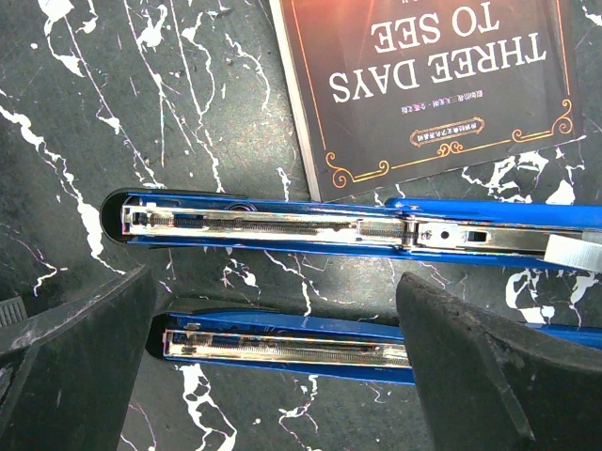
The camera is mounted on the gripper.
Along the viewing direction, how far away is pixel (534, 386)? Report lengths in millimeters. 71 millimeters
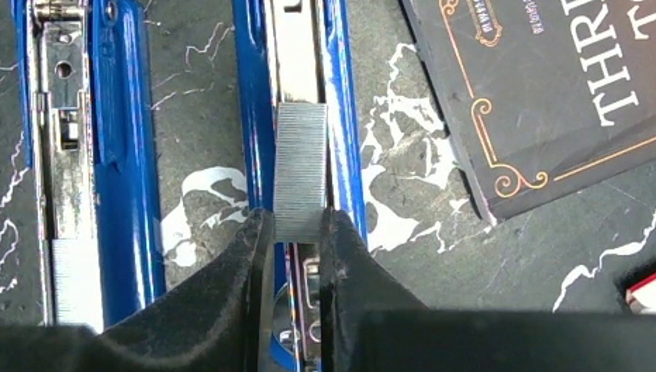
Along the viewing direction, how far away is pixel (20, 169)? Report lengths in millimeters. 186 millimeters
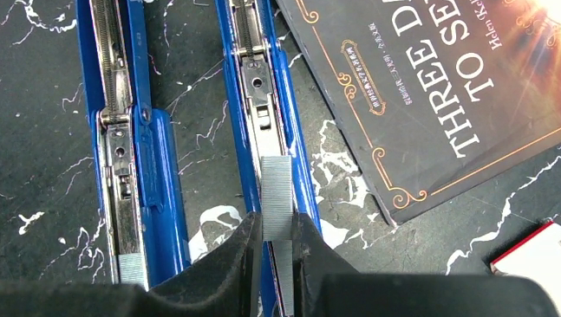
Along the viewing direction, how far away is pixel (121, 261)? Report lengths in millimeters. 163 millimeters
